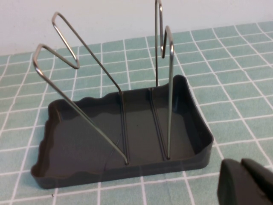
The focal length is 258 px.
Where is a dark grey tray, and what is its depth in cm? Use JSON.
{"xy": [86, 145], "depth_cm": 34.6}
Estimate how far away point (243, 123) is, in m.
0.361
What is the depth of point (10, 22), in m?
0.526
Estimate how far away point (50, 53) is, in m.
0.553
